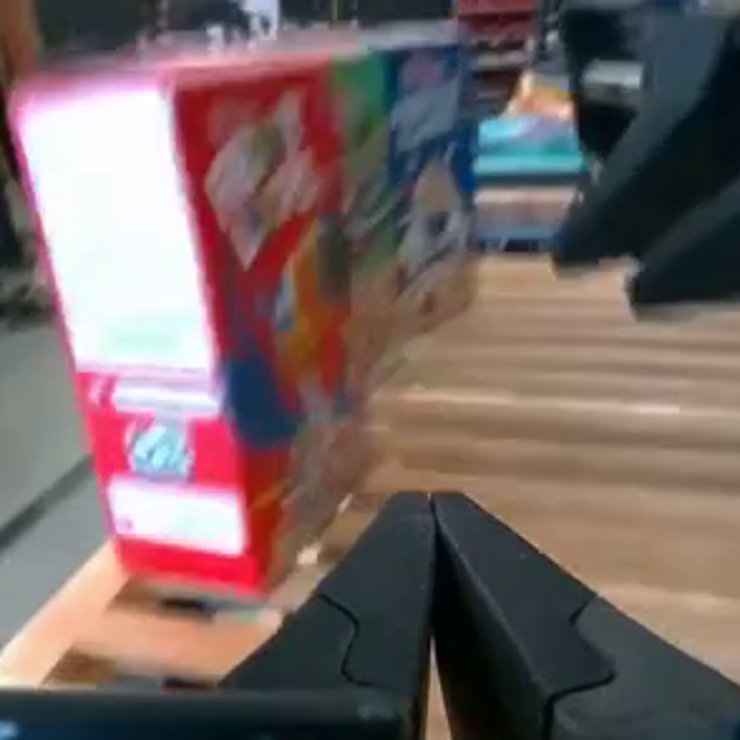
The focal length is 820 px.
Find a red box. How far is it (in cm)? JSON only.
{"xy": [182, 144], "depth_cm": 15.9}
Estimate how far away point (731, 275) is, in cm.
18.7
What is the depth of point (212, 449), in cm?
18.5
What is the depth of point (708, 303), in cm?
18.9
